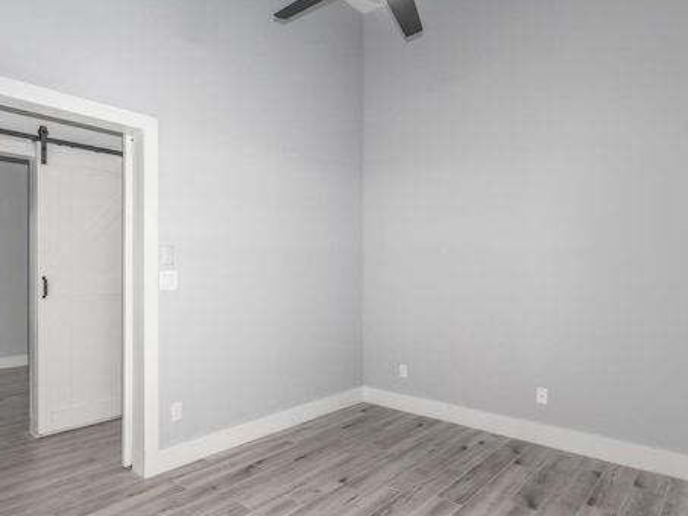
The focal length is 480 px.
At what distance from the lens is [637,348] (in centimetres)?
327

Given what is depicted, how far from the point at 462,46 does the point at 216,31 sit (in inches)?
78.0

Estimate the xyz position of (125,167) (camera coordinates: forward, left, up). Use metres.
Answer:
(2.95, 1.40, 0.58)

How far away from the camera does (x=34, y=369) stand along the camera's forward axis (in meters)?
3.49

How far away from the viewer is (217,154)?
3.27m

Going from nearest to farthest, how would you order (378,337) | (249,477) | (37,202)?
1. (249,477)
2. (37,202)
3. (378,337)

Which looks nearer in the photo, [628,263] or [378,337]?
[628,263]

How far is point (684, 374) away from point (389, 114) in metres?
2.93

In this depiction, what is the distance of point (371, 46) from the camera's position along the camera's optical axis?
15.0 ft

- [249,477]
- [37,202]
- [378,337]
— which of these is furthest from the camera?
[378,337]

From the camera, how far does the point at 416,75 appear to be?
13.9ft

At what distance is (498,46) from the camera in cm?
382

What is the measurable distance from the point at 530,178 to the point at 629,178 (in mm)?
614

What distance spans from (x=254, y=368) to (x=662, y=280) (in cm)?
278

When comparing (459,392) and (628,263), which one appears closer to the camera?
(628,263)

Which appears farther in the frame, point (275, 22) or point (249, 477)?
point (275, 22)

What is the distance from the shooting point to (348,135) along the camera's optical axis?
4.43 metres

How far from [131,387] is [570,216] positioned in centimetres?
317

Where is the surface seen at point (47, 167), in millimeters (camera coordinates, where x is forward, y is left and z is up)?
(3560, 2320, 706)

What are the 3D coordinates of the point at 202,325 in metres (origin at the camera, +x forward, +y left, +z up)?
(3.18, 0.97, -0.46)

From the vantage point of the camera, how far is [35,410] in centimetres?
345

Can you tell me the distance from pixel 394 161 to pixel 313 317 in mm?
1587

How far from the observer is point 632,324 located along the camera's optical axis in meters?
3.28
